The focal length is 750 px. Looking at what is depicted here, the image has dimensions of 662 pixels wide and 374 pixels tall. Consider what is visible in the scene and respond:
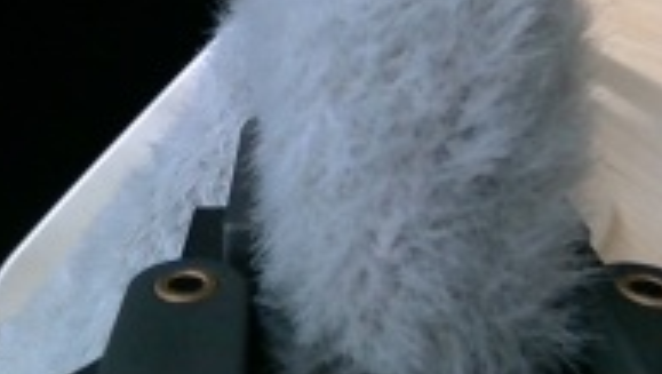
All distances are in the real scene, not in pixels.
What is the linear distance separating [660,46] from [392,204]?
333mm

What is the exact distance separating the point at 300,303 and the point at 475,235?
19 mm

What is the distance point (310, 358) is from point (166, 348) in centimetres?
1.7

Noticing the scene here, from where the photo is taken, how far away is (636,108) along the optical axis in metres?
0.352

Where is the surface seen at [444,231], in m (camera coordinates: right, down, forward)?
(0.011, 0.004, 0.073)

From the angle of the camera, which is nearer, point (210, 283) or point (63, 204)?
point (210, 283)

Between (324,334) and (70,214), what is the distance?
0.350m

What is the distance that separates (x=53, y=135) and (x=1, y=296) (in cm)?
72.0

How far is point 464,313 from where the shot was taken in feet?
0.240

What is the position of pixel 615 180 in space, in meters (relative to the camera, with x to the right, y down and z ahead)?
(0.127, -0.004, 0.341)

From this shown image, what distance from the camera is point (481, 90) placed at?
7.5 centimetres

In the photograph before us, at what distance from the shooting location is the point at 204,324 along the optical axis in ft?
0.230

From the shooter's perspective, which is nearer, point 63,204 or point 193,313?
point 193,313

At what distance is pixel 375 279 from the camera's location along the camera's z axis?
0.074 meters

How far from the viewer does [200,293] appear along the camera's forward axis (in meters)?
0.075

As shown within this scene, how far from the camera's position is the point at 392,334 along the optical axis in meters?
0.074

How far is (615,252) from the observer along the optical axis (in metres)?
0.326

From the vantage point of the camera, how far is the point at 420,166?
2.93 inches

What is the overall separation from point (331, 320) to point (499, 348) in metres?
0.016

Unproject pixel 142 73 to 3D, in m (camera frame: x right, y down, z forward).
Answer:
(-0.279, -0.167, 1.079)
